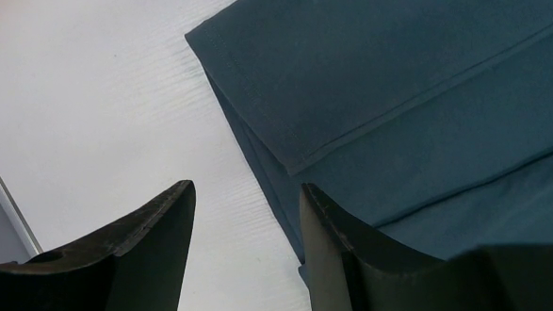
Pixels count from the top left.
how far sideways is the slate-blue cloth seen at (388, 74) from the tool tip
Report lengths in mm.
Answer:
right 93
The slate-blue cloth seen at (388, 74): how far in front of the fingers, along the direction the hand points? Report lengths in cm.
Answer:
11.7
